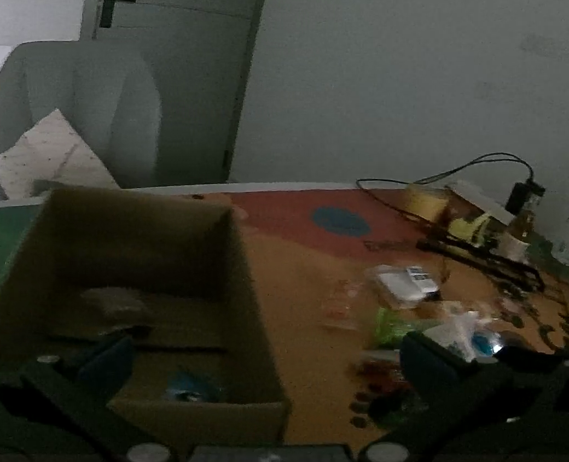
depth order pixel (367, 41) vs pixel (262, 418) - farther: Pixel (367, 41)
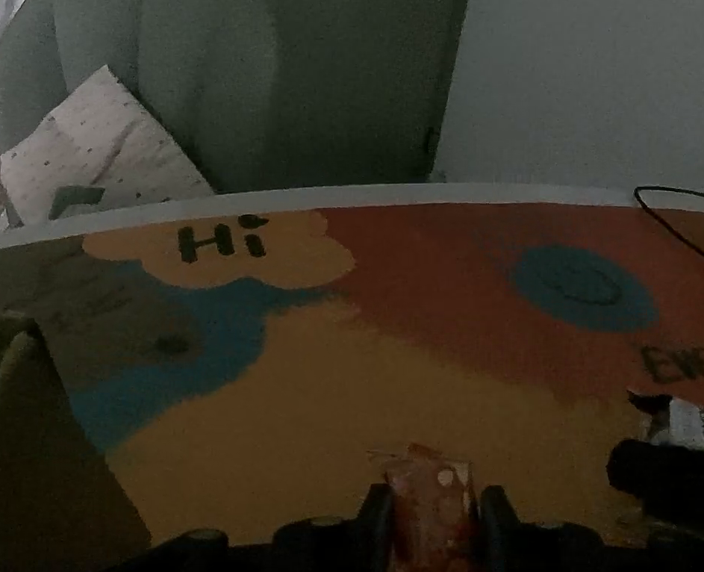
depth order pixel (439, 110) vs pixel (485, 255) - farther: Pixel (439, 110)
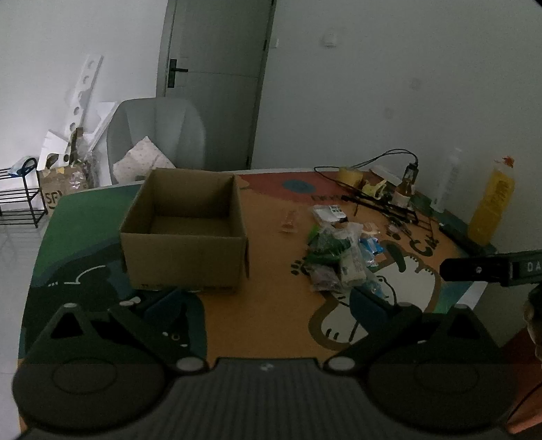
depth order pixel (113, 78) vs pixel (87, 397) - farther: Pixel (113, 78)
